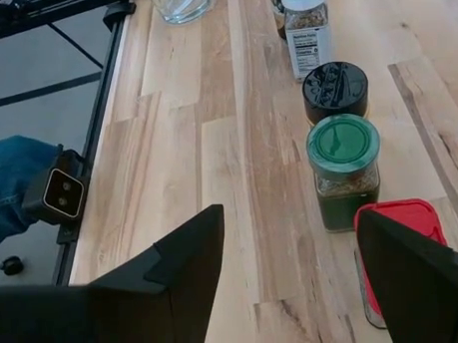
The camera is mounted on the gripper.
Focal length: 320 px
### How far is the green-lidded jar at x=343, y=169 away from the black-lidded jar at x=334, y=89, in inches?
Around 2.4 inches.

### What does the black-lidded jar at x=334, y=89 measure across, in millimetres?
Around 43 millimetres.

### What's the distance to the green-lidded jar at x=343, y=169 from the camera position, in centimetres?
Around 19.2 centimetres.

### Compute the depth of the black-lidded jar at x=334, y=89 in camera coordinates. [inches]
Around 8.6 inches.

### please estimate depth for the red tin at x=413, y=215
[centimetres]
Around 19.2 centimetres.

